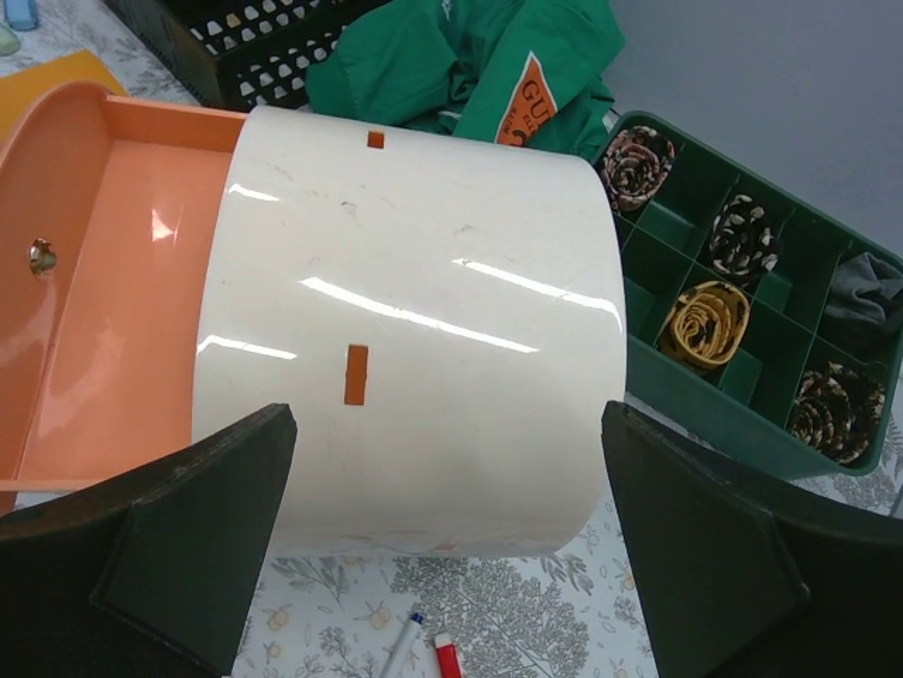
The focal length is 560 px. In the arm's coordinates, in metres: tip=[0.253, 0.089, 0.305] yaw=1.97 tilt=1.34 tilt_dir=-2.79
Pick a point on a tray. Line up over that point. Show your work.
Tray: at (738, 406)
Spot straight below the gripper: (416, 478)
Offset right in the image ≈ 0.251 m
Offset up in the image ≈ 0.091 m
Image right, in the arm's axes = (cos(yaw), sin(yaw)) = (cos(1.97), sin(1.97)) = (-0.389, 0.921)
Image up, in the arm's axes = (-sin(yaw), cos(yaw)) = (-0.921, -0.389)
Move = offset right · image right + offset up · image up = 0.251 · (-0.389, 0.921) + 0.091 · (-0.921, -0.389) = (-0.181, 0.196) m
New position = tip + move = (0.253, 0.089) + (-0.181, 0.196) = (0.072, 0.285) m
Length of the move = √((-0.181)² + 0.196²) = 0.267 m
Already lined up (within 0.02 m)? 0.267 ≥ 0.02, so no
